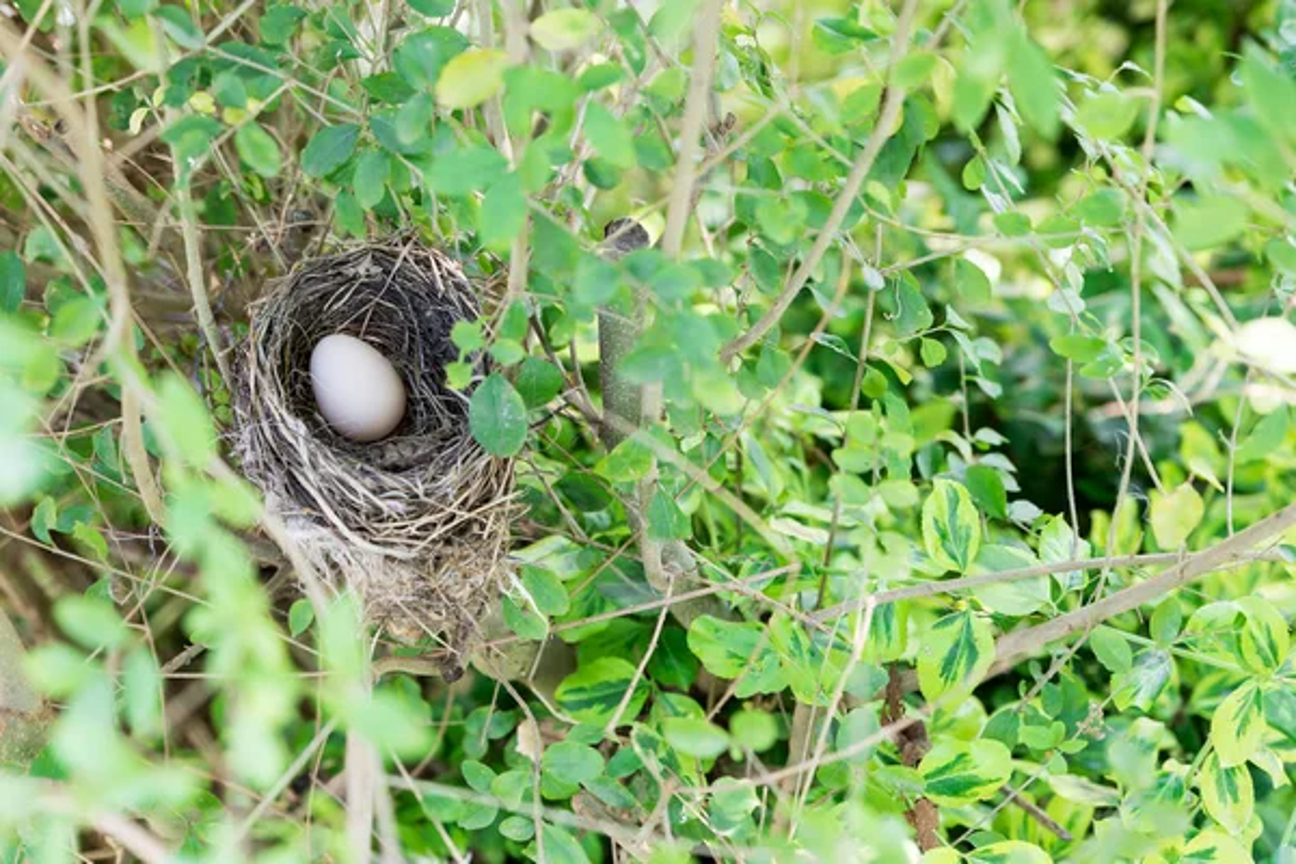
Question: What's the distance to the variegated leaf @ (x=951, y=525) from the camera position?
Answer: Seen from the camera, the variegated leaf @ (x=951, y=525) lies at a depth of 58.8 cm.

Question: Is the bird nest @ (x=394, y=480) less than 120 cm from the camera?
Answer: Yes.

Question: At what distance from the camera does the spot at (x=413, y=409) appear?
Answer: The camera sees the spot at (x=413, y=409) at a depth of 70.5 cm.

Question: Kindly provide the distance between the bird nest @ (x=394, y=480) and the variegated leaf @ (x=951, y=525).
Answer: Measured in 3D, the distance from the bird nest @ (x=394, y=480) to the variegated leaf @ (x=951, y=525) is 15.9 cm.

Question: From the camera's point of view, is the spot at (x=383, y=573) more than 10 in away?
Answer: Yes.

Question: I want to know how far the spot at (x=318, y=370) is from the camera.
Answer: Measured from the camera, the spot at (x=318, y=370) is 67.1 cm away.

